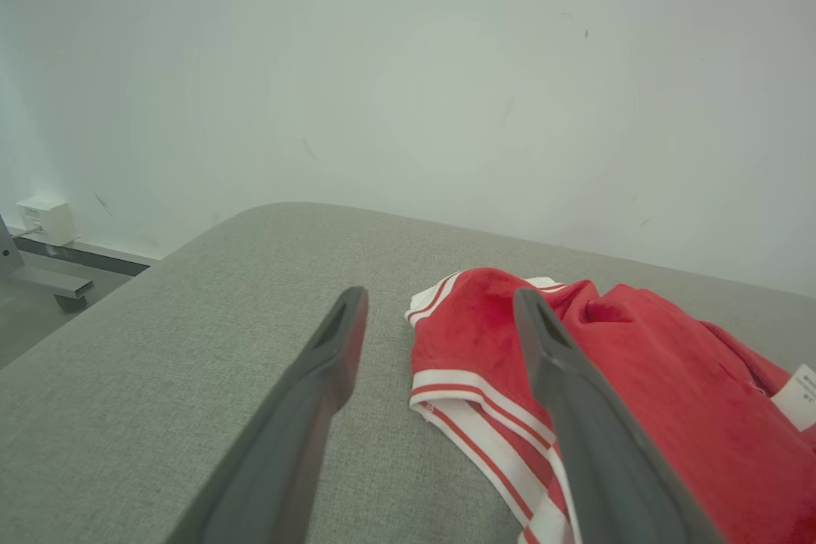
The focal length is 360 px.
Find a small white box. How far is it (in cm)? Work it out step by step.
Pixel: (45, 214)
Edge pixels: (40, 197), (55, 244)
Span in pixels = sqrt((55 - 40)^2 + (244 - 197)^2) = 49 px
Actual span ≈ 10.5 cm
Depth = focal length * actual span / span in pixels = 360 * 10.5 / 49 = 77.1 cm
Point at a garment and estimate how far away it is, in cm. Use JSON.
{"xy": [777, 480], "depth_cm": 16.9}
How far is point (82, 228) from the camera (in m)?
0.771
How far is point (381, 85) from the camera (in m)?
0.559
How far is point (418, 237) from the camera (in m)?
0.416
